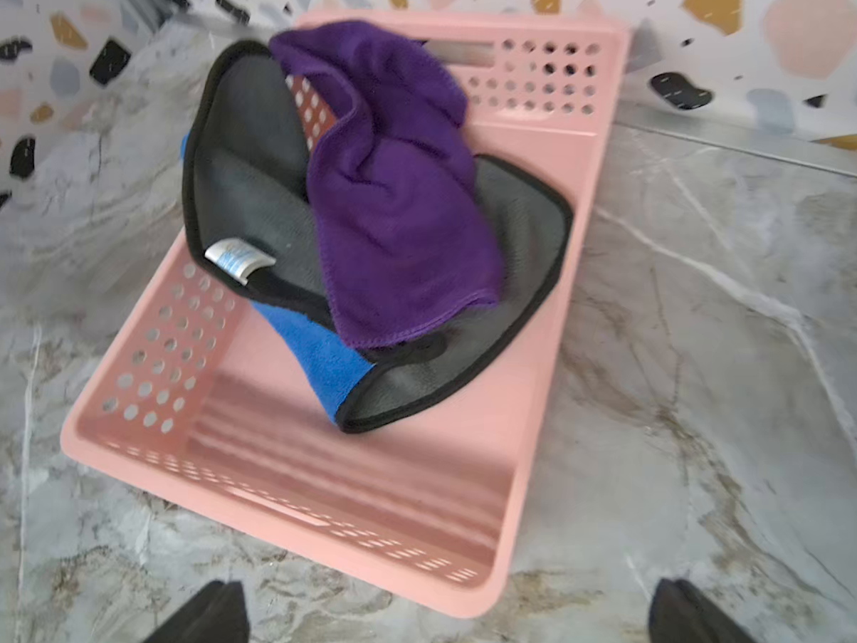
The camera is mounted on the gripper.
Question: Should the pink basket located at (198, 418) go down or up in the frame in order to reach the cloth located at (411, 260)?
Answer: up

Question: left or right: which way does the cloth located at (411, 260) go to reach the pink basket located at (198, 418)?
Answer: left

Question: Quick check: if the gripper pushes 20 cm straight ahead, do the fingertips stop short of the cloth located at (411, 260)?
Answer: yes

